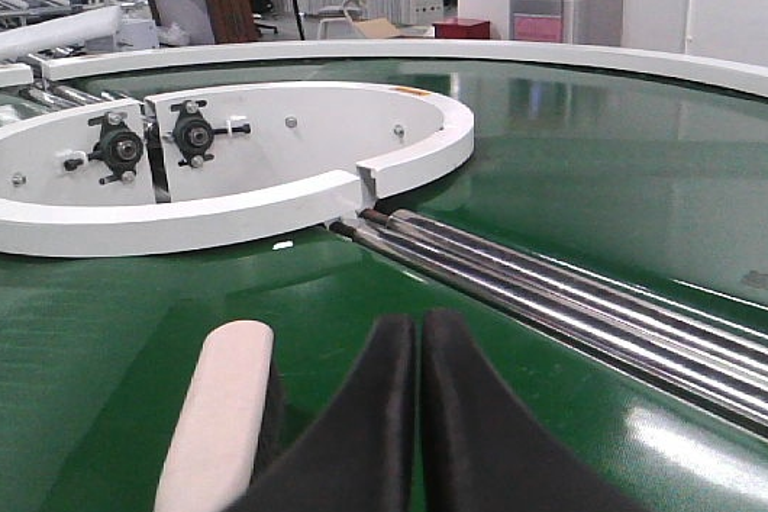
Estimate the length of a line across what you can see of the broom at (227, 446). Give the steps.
Actual size ≈ 3.9 cm
Endpoints: (175, 432), (257, 454)
Apparent size = √((257 - 175)² + (454 - 432)²) = 85 px
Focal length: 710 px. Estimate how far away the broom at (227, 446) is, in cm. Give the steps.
Depth = focal length × actual size / apparent size = 710 × 3.9 / 85 = 32.6 cm
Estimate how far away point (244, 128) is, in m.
1.151
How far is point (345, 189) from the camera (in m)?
0.682
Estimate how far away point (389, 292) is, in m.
0.550
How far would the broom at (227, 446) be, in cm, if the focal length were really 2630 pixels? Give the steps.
Depth = focal length × actual size / apparent size = 2630 × 3.9 / 85 = 120.7 cm
